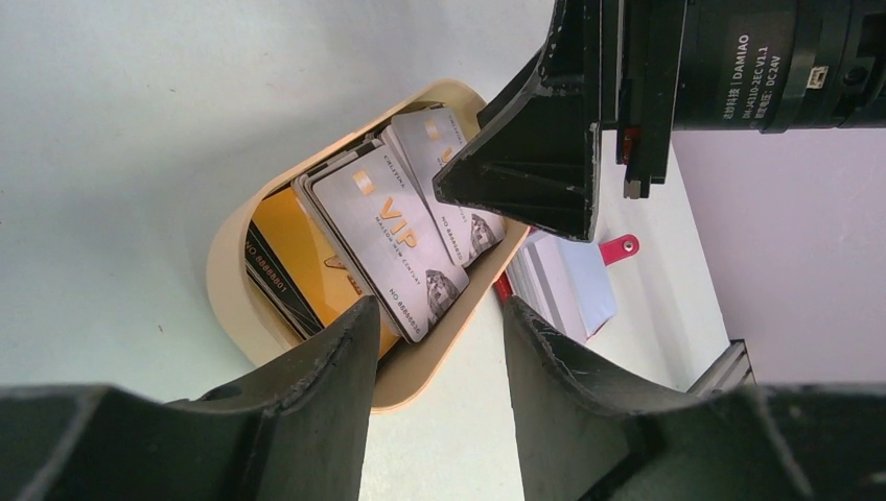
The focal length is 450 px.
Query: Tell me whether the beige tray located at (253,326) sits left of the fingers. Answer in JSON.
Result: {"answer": true}
